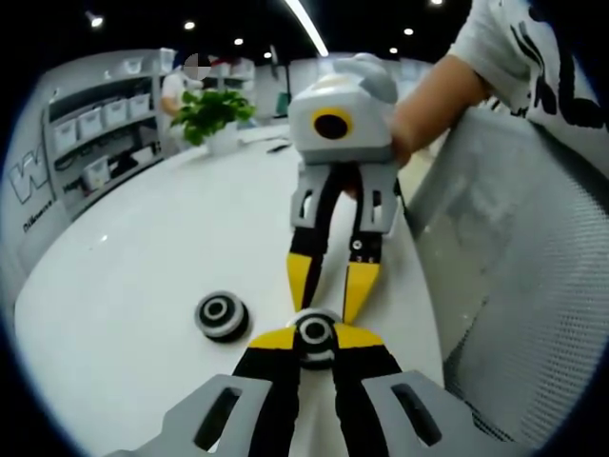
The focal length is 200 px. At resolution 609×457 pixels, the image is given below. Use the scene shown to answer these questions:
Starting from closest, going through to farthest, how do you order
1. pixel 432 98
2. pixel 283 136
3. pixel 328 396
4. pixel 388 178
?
pixel 328 396 → pixel 388 178 → pixel 432 98 → pixel 283 136

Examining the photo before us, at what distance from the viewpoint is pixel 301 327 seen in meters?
0.123

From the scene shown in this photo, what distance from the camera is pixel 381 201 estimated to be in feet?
0.467

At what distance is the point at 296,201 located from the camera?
169 millimetres

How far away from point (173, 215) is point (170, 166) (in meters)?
0.661

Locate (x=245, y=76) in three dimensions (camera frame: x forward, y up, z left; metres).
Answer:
(3.027, 3.194, 1.318)

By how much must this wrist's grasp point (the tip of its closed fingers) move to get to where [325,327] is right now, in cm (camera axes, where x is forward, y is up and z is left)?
(0.7, -0.3, -0.7)

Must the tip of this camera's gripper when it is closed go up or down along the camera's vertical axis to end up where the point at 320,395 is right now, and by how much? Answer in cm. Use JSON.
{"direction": "down", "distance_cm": 4.4}

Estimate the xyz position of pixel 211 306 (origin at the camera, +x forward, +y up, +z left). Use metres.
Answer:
(0.137, -0.056, 0.077)

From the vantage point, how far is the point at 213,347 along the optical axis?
0.125 meters

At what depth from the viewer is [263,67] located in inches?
131.32

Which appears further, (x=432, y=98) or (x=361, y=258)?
(x=432, y=98)

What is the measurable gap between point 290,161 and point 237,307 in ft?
1.507

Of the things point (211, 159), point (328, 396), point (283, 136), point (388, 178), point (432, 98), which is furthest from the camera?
point (283, 136)

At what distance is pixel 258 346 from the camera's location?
87 millimetres

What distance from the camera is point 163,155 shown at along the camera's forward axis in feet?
5.786

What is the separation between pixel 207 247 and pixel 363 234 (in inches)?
7.46

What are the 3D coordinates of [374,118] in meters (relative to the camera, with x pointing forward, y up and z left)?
(0.111, 0.075, -0.042)

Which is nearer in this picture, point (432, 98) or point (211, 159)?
point (432, 98)

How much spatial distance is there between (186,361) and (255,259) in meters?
0.126

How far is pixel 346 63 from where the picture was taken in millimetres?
110

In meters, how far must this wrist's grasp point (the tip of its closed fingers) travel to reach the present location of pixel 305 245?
0.063

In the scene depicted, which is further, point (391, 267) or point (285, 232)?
point (285, 232)

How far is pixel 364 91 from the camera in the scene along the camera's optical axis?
0.332 ft

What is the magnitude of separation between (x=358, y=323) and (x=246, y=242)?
15.6 cm

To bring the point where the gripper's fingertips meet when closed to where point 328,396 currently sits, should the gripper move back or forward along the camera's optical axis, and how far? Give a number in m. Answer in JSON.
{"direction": "back", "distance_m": 0.018}

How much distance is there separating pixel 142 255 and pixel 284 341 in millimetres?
265
